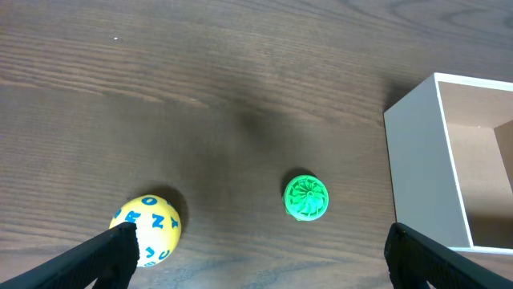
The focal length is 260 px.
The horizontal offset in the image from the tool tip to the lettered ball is 101mm to the left.
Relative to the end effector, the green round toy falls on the right.
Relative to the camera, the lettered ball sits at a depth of 240mm.
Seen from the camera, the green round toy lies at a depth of 297mm.
